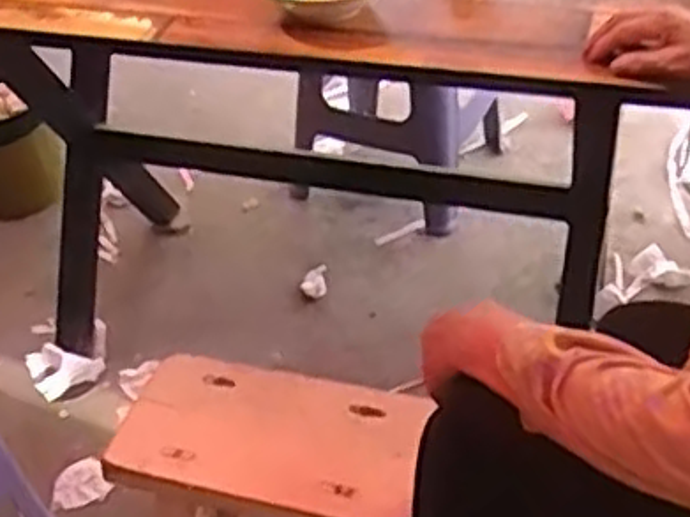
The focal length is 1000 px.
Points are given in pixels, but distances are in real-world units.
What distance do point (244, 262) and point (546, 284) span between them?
23.32 inches

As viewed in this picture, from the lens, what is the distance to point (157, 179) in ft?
6.46

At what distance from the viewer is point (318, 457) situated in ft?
3.53

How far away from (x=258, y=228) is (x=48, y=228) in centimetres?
51.1

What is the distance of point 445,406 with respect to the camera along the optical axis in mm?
845

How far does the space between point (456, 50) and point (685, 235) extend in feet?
3.33

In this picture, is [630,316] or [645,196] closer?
[630,316]

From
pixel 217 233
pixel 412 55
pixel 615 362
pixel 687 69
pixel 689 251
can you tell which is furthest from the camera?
pixel 217 233

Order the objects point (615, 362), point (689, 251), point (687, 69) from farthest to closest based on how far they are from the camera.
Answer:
point (689, 251)
point (687, 69)
point (615, 362)

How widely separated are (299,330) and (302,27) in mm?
739

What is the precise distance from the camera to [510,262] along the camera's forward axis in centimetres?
188.8

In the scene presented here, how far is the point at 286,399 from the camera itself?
3.732 feet

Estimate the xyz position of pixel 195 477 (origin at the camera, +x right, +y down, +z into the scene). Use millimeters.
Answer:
(-167, 242, 1118)

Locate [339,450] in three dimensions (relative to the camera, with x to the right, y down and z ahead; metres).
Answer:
(-0.006, 0.202, 1.068)

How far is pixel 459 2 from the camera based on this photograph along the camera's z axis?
3.682 ft

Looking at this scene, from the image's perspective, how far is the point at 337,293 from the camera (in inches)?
72.21

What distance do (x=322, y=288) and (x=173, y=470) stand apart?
2.494 ft

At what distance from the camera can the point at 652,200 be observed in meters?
2.00

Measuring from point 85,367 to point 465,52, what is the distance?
97.6 centimetres

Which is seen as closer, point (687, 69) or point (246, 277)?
point (687, 69)

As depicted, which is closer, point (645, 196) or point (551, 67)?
point (551, 67)

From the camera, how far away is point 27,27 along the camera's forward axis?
1159 mm

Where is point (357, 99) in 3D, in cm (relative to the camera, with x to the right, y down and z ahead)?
(2.8, -36.0, 225.8)
